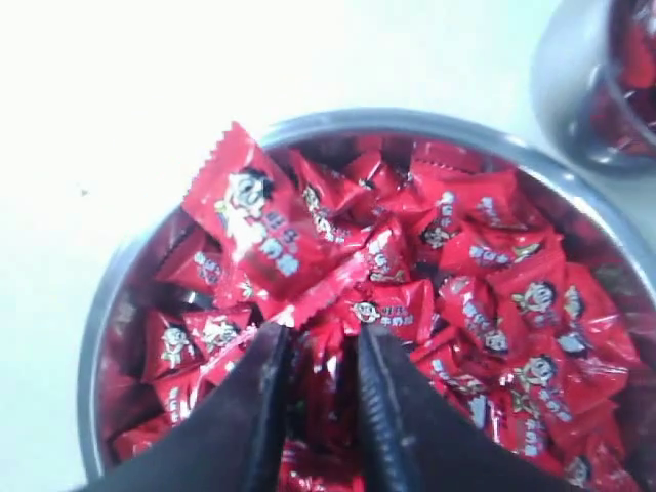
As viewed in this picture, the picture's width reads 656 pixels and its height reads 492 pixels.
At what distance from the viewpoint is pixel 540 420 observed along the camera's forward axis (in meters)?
0.202

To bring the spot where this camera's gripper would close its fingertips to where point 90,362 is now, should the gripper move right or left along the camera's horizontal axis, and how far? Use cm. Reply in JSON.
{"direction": "left", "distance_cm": 9.5}

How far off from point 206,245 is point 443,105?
0.380ft

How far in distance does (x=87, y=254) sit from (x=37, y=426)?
0.306 feet

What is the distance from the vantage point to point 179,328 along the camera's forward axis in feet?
0.721

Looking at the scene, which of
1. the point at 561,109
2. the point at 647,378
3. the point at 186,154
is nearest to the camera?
the point at 561,109

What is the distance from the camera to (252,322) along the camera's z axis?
21.8 centimetres

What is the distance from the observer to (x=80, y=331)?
249 millimetres

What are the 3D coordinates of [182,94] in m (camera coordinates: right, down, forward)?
(-0.065, -0.059, 0.230)

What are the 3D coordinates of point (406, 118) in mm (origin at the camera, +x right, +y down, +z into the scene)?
(28, -38, 180)

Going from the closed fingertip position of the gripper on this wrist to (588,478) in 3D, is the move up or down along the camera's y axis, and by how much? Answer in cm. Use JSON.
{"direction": "down", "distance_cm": 6.3}

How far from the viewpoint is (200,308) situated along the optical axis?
230 mm

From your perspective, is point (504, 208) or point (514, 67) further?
point (514, 67)

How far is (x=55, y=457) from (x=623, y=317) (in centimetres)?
26.7

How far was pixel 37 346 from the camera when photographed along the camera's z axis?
25.3 cm

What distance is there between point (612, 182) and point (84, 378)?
0.745ft

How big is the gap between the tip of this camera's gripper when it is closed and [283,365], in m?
0.025

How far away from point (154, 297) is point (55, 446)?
0.106 metres

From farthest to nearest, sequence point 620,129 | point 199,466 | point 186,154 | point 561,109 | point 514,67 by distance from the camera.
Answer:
1. point 186,154
2. point 514,67
3. point 561,109
4. point 620,129
5. point 199,466

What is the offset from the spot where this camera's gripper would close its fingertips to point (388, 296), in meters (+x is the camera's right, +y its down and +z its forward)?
(0.025, -0.003, 0.080)

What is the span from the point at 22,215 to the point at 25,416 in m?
0.102

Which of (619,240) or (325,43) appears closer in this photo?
(619,240)

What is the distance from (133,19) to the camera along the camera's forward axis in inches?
9.06

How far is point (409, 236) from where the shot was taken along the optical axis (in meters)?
0.206

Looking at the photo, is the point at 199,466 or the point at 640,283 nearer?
the point at 199,466

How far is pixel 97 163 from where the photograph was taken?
24.0 cm

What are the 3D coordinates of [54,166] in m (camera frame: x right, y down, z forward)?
(-0.129, -0.028, 0.243)
